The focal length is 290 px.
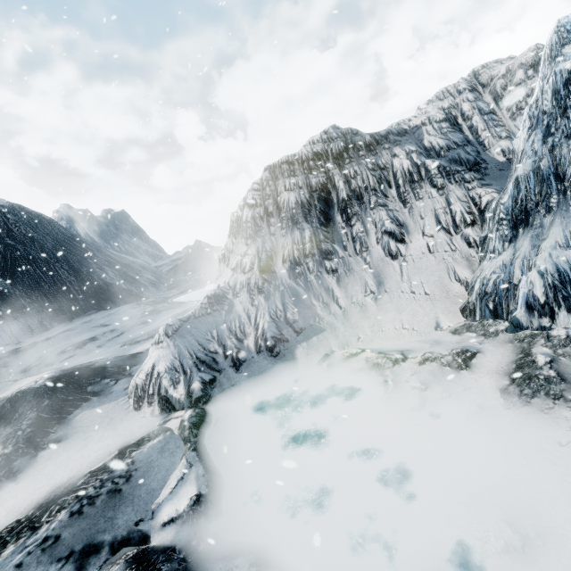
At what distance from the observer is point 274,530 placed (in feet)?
9.21

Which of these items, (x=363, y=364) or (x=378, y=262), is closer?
(x=363, y=364)

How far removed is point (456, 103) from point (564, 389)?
404 inches

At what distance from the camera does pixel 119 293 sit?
23312mm

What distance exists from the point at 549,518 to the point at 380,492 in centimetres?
133

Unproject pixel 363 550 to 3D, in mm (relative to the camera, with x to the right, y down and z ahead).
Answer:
(681, 2307, 2490)

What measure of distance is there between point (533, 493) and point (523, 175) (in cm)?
564

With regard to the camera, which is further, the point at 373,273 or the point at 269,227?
the point at 269,227

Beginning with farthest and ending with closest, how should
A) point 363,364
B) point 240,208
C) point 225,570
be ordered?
point 240,208 > point 363,364 > point 225,570

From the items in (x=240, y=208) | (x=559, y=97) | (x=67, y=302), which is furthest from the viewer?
(x=67, y=302)

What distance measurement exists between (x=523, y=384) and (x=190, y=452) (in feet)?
13.8

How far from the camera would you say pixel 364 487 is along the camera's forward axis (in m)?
3.04

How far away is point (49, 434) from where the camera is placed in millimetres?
5277

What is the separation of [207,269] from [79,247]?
1233 cm

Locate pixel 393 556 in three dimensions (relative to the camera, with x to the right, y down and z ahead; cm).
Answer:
(90, 226, 238)

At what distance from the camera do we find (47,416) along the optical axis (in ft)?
18.7

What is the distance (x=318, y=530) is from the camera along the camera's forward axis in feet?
9.00

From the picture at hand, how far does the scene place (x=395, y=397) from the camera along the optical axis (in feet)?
13.0

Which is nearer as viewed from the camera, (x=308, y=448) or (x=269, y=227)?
(x=308, y=448)

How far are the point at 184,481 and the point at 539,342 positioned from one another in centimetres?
469

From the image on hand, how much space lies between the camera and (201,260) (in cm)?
3438

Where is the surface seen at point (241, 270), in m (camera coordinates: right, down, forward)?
(-1.22, -0.41, 7.89)

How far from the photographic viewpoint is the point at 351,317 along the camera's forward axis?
6.29m
